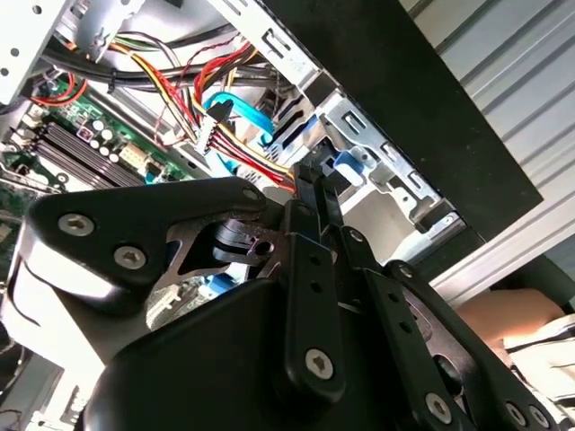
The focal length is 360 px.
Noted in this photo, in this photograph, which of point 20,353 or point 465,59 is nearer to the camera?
point 465,59

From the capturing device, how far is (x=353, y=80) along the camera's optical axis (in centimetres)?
14.2

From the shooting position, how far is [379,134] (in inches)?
6.31

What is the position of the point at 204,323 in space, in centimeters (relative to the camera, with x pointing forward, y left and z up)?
(7.0, 1.6, -2.2)

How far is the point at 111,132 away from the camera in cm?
30.2

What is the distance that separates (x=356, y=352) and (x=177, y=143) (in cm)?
26.8

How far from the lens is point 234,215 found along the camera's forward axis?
0.356 feet

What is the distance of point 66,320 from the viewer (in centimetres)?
6.8

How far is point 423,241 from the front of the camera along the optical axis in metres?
0.197

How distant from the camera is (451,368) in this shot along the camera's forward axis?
94mm

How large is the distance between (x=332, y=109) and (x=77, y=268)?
119 millimetres

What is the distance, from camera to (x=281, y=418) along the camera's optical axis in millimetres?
61

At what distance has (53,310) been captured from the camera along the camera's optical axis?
0.070m

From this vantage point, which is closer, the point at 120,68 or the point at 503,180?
the point at 503,180

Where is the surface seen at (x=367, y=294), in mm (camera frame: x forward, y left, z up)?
(97, -22, -22)

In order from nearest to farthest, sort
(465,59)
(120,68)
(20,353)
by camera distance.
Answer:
(120,68)
(465,59)
(20,353)

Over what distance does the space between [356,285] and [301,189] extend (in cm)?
5.2

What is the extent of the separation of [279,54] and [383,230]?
15.2 cm

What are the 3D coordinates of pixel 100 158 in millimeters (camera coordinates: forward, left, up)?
(309, 163, 49)

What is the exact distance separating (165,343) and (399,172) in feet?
0.463

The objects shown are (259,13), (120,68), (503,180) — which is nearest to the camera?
(259,13)

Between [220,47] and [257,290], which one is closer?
[257,290]

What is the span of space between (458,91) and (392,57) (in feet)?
0.109
